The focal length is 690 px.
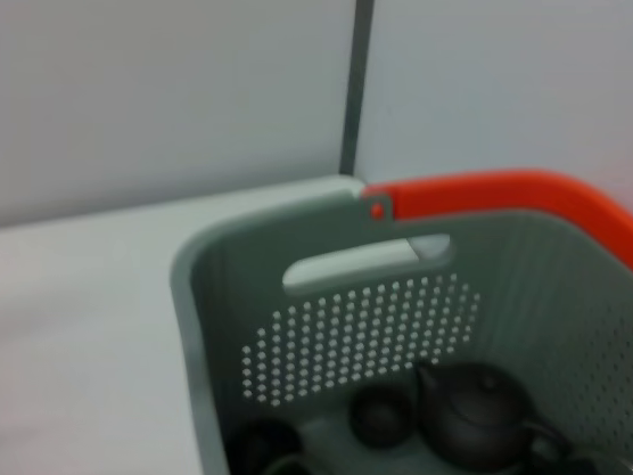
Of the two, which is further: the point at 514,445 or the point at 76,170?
the point at 76,170

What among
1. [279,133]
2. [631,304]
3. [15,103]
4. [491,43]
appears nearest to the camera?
[631,304]

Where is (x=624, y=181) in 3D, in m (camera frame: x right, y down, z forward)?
(0.178, -0.032, 0.400)

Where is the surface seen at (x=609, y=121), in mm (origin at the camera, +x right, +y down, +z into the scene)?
(171, -68, 403)

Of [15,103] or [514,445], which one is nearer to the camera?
[514,445]

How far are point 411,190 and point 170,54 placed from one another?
302 mm

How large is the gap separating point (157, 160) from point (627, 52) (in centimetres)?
43.2

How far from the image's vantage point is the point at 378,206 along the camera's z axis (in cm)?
39.6

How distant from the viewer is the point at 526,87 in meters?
0.475

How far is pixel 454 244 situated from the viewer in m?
0.432

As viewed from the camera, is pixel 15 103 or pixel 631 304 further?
pixel 15 103

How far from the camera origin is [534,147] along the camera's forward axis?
1.544ft

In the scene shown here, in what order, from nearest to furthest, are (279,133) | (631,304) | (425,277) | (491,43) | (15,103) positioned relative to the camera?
1. (631,304)
2. (425,277)
3. (491,43)
4. (15,103)
5. (279,133)

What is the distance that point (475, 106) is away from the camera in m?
0.532

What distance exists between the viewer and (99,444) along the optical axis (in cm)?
47.2

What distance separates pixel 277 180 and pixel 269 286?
1.149 ft

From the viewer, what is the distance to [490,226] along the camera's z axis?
1.405 feet

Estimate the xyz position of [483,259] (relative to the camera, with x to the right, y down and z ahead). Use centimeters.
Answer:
(10.9, 1.4, 44.8)

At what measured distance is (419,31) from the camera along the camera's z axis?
592mm

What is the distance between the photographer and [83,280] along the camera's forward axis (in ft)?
1.961

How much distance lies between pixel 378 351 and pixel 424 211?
0.388 feet

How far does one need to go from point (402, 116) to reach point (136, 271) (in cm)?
28.0

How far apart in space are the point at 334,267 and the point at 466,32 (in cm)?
22.7
